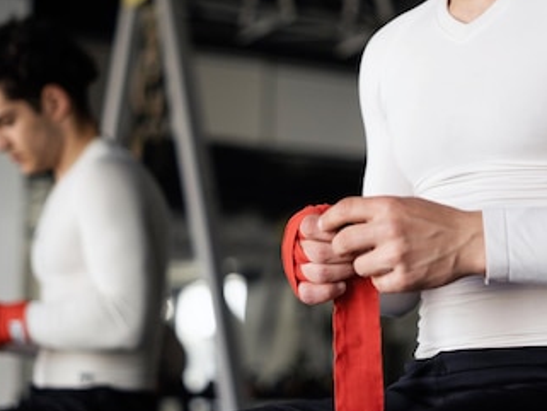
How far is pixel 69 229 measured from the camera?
2.59 meters

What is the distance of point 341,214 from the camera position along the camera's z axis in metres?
1.19

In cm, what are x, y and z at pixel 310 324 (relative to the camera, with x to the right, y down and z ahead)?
(28, 88, 1007)

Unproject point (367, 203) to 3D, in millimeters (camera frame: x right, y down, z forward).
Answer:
(82, -1, 1182)

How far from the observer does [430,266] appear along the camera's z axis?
1165 millimetres

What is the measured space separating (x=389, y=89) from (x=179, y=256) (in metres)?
7.88

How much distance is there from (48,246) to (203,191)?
196cm

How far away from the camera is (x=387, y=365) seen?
959cm

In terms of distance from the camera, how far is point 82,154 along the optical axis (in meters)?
2.74

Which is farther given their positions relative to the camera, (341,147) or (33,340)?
(341,147)

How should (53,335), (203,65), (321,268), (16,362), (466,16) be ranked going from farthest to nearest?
(203,65) → (16,362) → (53,335) → (466,16) → (321,268)

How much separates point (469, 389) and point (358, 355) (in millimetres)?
115

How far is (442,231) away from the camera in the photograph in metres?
1.17

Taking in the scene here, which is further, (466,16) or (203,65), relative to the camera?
(203,65)

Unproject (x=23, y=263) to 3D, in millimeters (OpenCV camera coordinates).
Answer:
(-1398, 323, 7580)

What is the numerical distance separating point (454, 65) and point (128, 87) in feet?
12.5

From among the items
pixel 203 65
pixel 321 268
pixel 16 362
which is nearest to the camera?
pixel 321 268

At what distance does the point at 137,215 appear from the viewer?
8.28 ft

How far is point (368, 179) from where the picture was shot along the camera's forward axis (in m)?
1.57

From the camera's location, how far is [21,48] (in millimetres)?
2804

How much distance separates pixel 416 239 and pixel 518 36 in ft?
0.96

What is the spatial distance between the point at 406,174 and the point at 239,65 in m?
7.59

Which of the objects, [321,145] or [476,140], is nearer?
[476,140]
